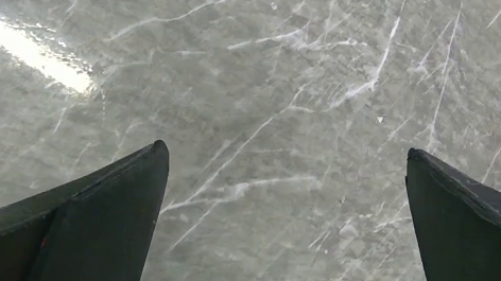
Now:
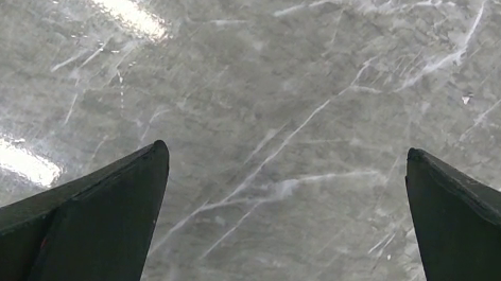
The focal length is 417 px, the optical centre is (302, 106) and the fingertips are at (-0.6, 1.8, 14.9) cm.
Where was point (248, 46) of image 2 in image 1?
[207, 72]
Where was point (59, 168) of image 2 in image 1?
[47, 170]
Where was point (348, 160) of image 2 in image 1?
[289, 167]
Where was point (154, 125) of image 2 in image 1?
[130, 135]
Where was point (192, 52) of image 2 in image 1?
[162, 76]
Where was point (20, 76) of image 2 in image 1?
[18, 91]
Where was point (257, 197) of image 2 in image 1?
[215, 198]
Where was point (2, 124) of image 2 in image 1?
out of view
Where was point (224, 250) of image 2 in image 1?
[187, 245]
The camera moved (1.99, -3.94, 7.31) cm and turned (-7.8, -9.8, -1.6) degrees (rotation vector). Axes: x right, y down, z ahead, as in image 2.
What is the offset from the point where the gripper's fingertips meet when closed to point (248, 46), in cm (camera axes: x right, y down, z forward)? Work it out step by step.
Match in image 1: (207, 72)
Lens distortion: small
Corrected for the turn = (207, 72) rotated by (7.8, 9.8, 1.6) degrees = (281, 14)
Parallax in x = 281 - 248 = 33 px
Pixels from centre = 281 - 302 = -21 px
Depth = (focal length * move right - pixels from centre * move ahead) / parallax = (417 * 1.99 - (-21) * 7.31) / 33 = (829.83 - (-153.51)) / 33 = 983.34 / 33 = 29.8 cm
Right of the camera = (x - centre x) * depth / focal length = (248 - 302) * 29.8 / 417 = -3.9 cm
Down from the camera = (y - centre y) * depth / focal length = (46 - 106) * 29.8 / 417 = -4.3 cm
Offset = (right, down, depth) - fingertips = (-3.9, -4.3, 29.8) - (-0.6, 1.8, 14.9) = (-3.3, -6.1, 14.9) cm
Would the fingertips close on that exact spot? no
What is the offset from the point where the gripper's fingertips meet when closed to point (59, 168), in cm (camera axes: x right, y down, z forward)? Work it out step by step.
Match in image 1: (47, 170)
Lens distortion: small
Corrected for the turn = (47, 170) rotated by (7.8, 9.8, 1.6) degrees = (138, 104)
Parallax in x = 138 - 59 = 79 px
Pixels from centre = 138 - 302 = -164 px
Depth = (focal length * move right - pixels from centre * move ahead) / parallax = (417 * 1.99 - (-164) * 7.31) / 79 = (829.83 - (-1198.84)) / 79 = 2028.67 / 79 = 25.7 cm
Right of the camera = (x - centre x) * depth / focal length = (59 - 302) * 25.7 / 417 = -15.0 cm
Down from the camera = (y - centre y) * depth / focal length = (168 - 106) * 25.7 / 417 = 3.8 cm
Offset = (right, down, depth) - fingertips = (-15.0, 3.8, 25.7) - (-0.6, 1.8, 14.9) = (-14.4, 2.0, 10.8) cm
Would the fingertips close on that exact spot? no
